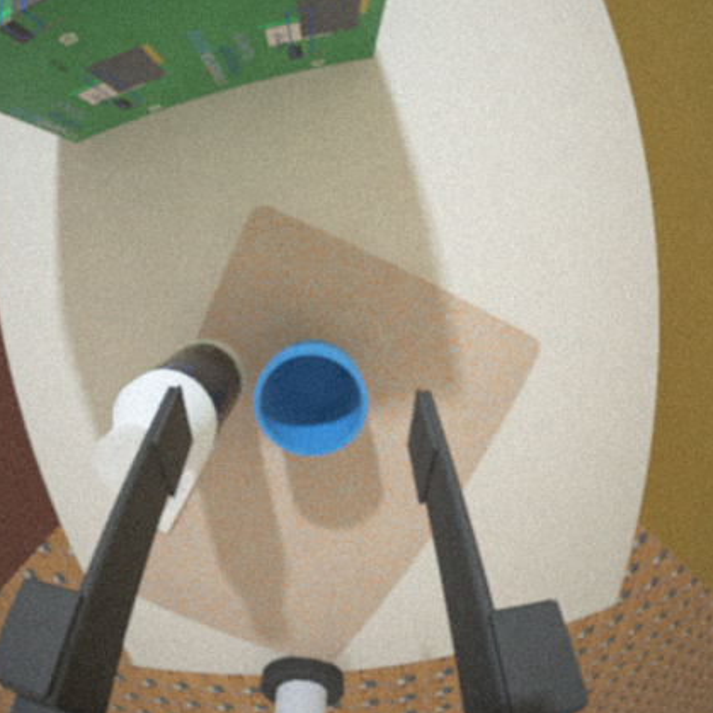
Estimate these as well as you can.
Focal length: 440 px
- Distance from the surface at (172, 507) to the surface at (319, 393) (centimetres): 15.9
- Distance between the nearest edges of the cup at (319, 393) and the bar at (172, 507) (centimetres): 6.4
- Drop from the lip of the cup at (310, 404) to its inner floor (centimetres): 5.7
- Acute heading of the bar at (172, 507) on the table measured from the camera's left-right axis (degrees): 59
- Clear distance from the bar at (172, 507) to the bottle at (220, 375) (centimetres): 2.3
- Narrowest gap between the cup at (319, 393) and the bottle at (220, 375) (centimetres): 1.5
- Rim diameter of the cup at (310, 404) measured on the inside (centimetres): 6.0
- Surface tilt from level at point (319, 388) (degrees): 0
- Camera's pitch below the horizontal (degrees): 76
